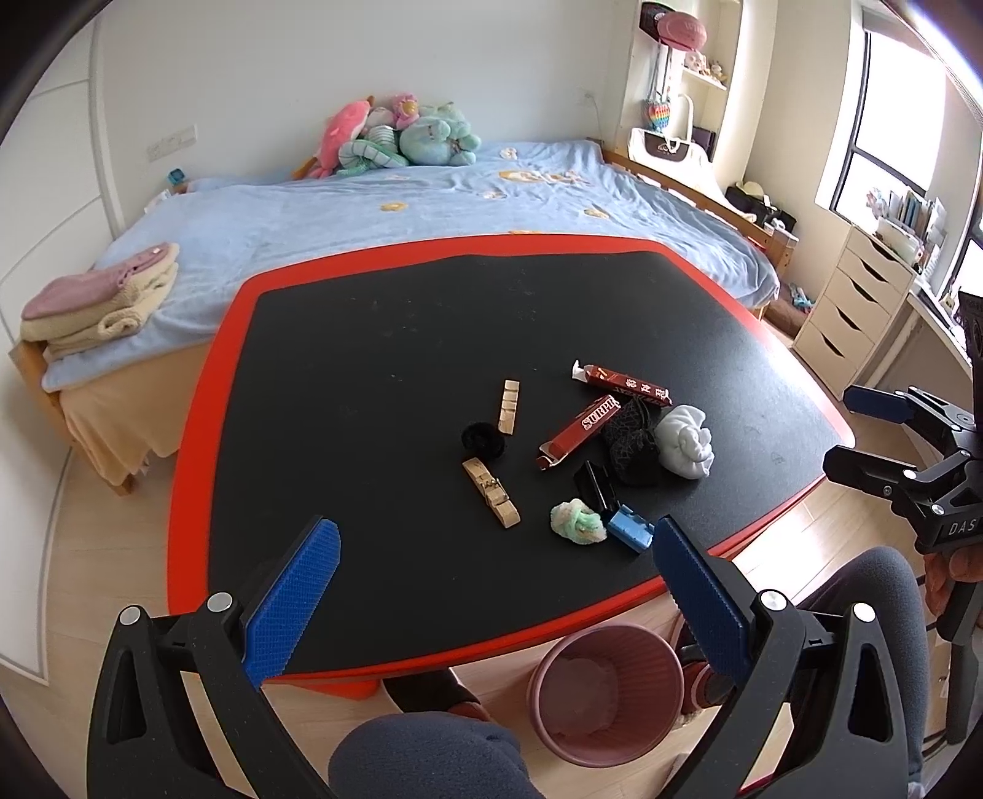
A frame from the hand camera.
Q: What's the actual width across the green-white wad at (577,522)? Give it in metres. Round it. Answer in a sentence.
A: The width of the green-white wad at (577,522) is 0.03 metres.
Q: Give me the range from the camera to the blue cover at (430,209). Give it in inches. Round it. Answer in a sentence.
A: The blue cover at (430,209) sits 31 inches from the camera.
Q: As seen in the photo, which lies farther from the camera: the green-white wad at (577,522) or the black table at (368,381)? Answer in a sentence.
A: Between the black table at (368,381) and the green-white wad at (577,522), the one that lies farther from the camera is the black table.
